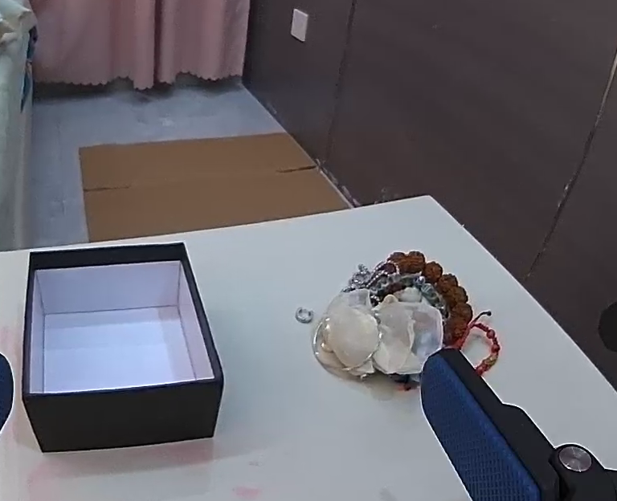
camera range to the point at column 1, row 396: 9 cm.
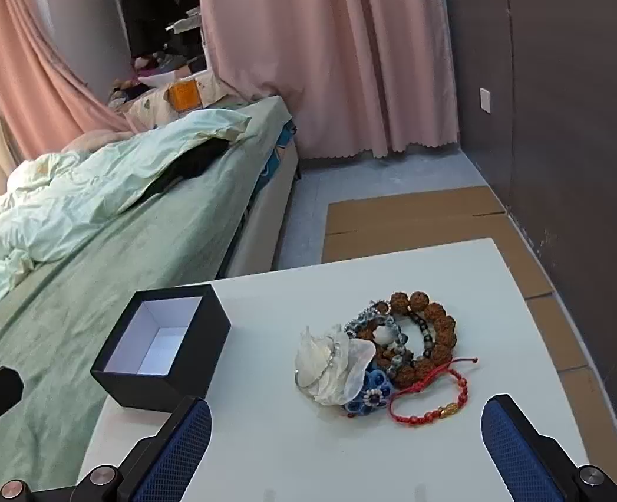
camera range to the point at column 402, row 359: 26 cm.
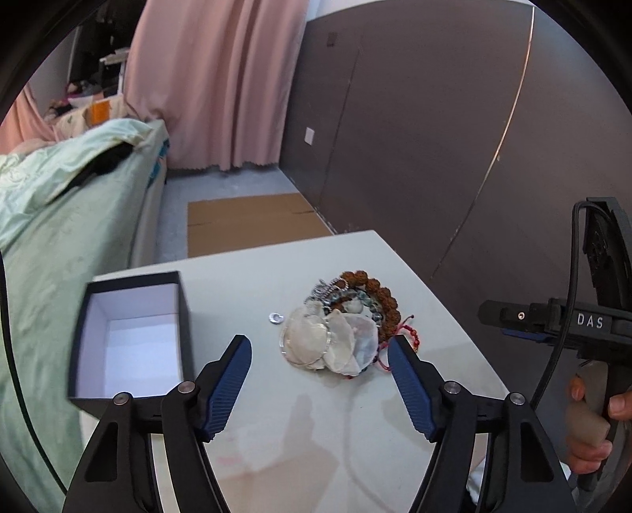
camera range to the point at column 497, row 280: 50 cm.
